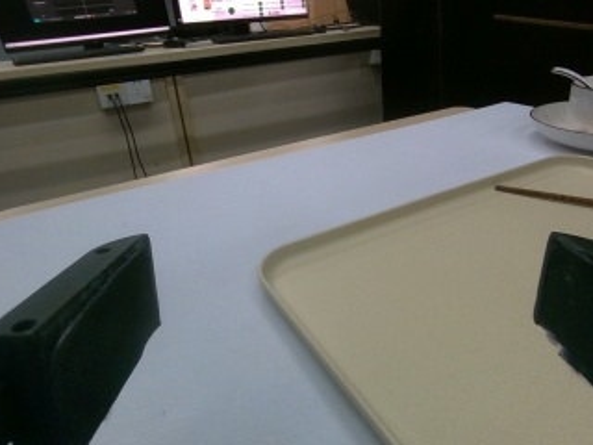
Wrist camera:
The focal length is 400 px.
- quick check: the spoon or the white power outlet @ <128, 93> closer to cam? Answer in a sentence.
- When the spoon and the white power outlet @ <128, 93> are compared by distance to the camera, the closer is the spoon.
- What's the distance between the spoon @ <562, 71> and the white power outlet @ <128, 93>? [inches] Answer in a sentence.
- In the real scene, the spoon @ <562, 71> and the white power outlet @ <128, 93> are separated by 51.4 in, point to point.
